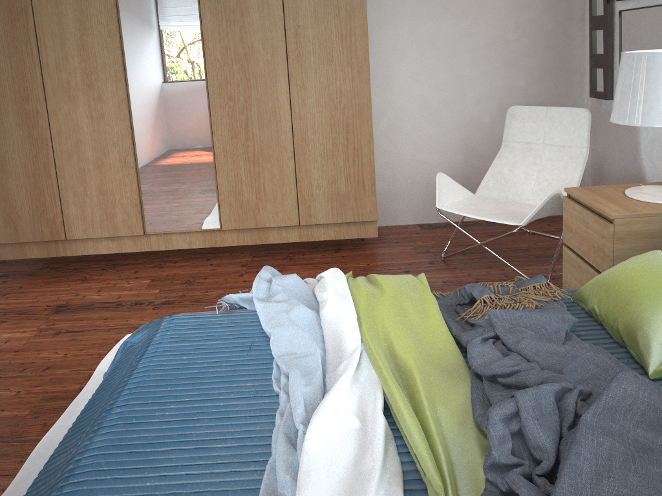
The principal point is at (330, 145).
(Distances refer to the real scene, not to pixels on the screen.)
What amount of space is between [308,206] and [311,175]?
0.59ft

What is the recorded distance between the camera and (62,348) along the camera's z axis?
7.91 feet

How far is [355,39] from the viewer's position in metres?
3.01

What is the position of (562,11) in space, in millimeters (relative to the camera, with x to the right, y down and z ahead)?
(1463, -852, 3570)

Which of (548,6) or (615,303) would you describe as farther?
(548,6)

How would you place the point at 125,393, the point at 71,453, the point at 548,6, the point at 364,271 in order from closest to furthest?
the point at 71,453 < the point at 125,393 < the point at 364,271 < the point at 548,6

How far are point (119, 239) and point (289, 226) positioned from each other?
98cm

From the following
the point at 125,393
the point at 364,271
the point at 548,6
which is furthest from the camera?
the point at 548,6

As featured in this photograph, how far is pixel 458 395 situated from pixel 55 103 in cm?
262

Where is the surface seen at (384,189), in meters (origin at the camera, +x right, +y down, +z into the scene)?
(0.36, 0.29, 3.75)

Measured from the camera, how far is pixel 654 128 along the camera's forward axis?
2889mm

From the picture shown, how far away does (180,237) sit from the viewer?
3.22m

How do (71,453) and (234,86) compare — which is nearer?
(71,453)

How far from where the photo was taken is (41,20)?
298 cm

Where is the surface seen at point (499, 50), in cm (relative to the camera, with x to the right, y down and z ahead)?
(108, -61, 361)

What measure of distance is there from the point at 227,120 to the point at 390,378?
198 centimetres

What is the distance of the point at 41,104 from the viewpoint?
10.0 feet

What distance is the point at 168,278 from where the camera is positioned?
10.2 ft

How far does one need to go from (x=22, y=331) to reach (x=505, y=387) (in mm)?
2248

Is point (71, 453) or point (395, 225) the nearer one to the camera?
point (71, 453)

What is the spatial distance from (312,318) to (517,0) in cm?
262

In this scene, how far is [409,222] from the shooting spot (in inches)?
149

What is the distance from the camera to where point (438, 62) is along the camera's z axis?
11.9ft
